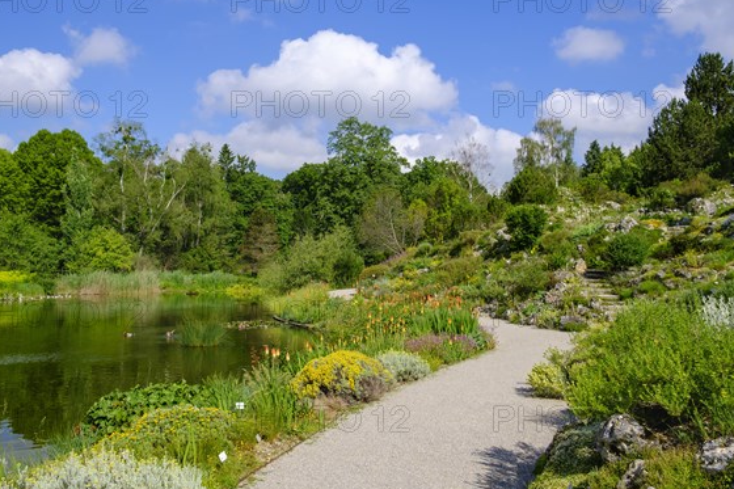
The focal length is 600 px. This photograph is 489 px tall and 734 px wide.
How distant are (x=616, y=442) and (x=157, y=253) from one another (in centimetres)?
4561

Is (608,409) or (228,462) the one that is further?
(228,462)

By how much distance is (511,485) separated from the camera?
17.2 feet

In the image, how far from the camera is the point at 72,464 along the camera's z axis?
432cm

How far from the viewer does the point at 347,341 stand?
12298 millimetres

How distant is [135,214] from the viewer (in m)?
44.2

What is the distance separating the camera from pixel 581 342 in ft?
27.8

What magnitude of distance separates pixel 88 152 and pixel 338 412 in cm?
4790

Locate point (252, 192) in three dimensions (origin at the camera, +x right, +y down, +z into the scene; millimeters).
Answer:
(-11206, -5117, 58174)

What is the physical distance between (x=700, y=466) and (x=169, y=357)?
41.2ft

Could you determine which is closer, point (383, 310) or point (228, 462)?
point (228, 462)

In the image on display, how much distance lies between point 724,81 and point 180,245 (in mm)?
39851

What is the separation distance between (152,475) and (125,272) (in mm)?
37664

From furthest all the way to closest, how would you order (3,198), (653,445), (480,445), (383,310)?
(3,198)
(383,310)
(480,445)
(653,445)

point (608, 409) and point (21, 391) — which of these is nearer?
point (608, 409)

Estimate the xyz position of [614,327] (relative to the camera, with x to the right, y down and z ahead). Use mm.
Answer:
(2749, 920, 6685)

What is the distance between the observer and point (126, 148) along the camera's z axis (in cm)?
4278

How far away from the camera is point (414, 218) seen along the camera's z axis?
3673cm

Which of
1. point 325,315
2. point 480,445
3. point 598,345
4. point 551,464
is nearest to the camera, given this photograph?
point 551,464

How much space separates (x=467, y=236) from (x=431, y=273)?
4.82 meters

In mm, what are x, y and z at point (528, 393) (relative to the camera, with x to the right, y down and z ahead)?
(2313, 2137, 8568)

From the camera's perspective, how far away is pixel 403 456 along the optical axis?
5.95 meters

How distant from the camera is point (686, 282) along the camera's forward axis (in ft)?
50.2
